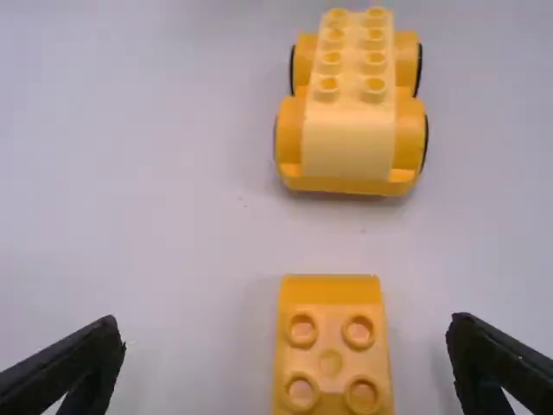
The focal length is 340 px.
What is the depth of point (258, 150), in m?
0.170
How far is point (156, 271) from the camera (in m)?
0.139
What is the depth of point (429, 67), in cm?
19.0
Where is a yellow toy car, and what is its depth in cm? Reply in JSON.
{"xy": [350, 147], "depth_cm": 12.2}
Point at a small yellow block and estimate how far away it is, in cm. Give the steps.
Position in the image: (330, 343)
Edge pixels: (275, 344), (386, 344)
Span in pixels = 386 - 275 = 111 px
Real span ≈ 3.2 cm
Distance from the camera = focal length · real span / span in pixels = 340 · 3.2 / 111 = 9.8 cm
